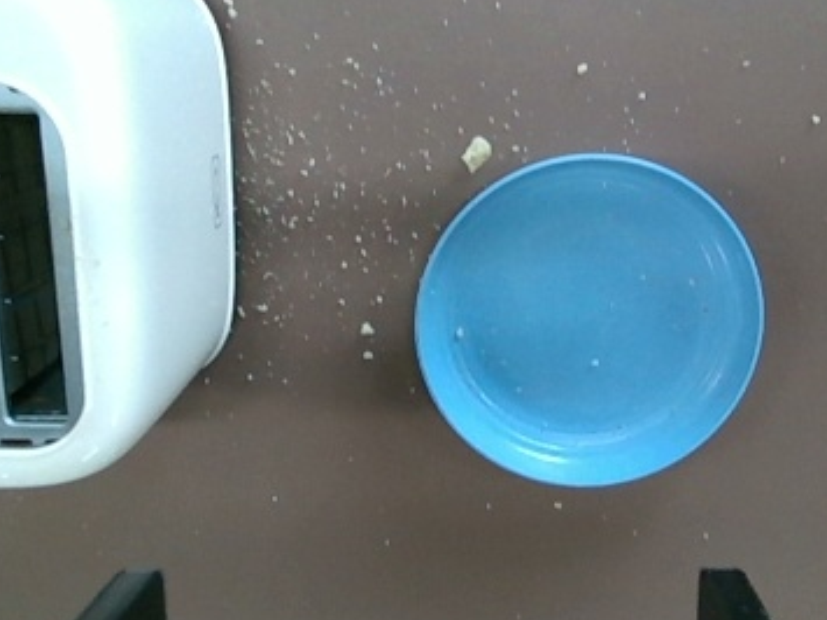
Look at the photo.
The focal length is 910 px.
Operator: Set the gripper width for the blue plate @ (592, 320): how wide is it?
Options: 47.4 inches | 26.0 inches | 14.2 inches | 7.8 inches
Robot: 7.8 inches
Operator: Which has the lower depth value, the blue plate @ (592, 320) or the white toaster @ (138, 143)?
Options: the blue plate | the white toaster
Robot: the white toaster
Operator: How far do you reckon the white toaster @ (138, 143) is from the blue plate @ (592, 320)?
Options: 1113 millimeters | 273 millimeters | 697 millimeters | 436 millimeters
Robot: 273 millimeters
